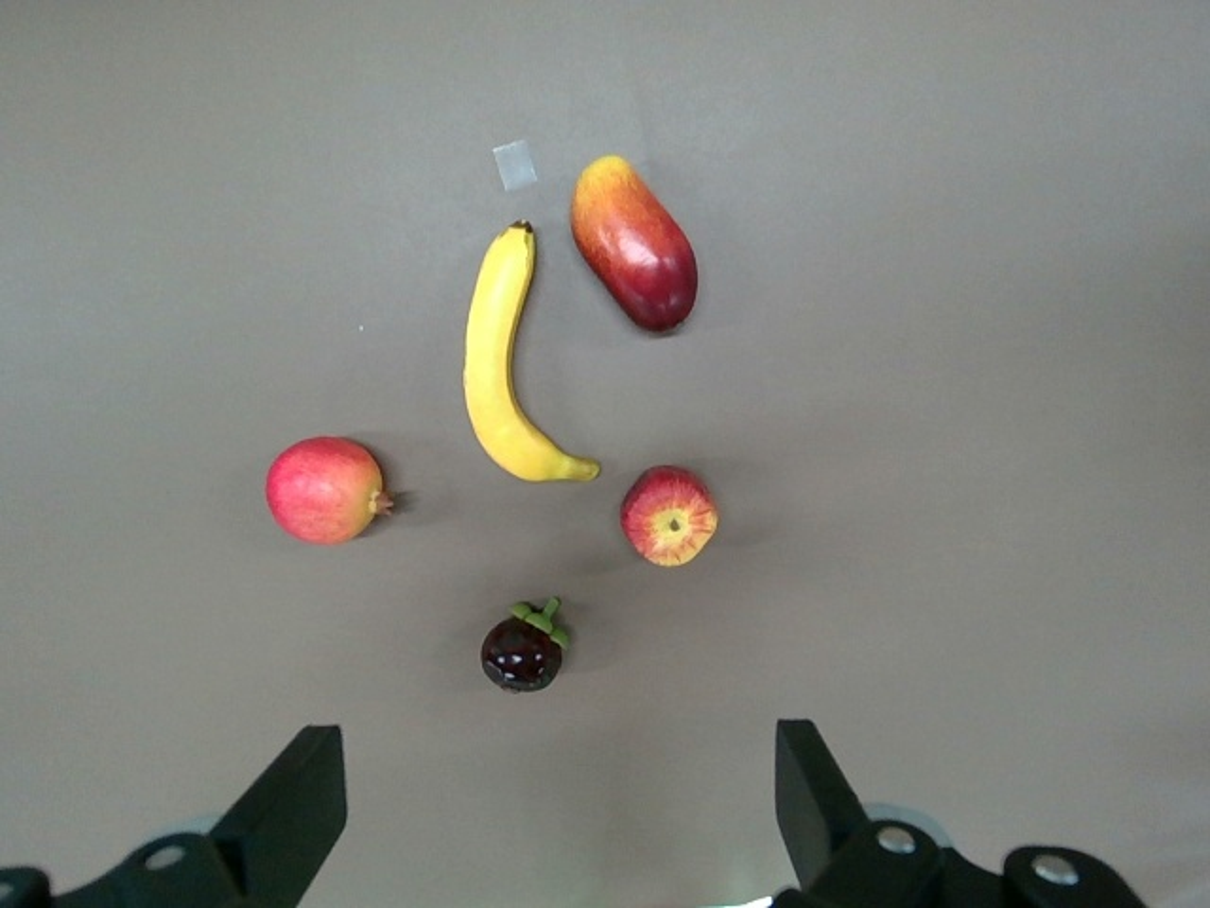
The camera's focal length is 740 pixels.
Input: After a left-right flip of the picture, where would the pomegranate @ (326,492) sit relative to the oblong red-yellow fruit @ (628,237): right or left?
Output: right
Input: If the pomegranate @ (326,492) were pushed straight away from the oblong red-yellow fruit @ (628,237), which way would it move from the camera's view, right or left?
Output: left
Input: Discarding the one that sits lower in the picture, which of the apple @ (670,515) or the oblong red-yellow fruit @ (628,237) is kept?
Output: the oblong red-yellow fruit
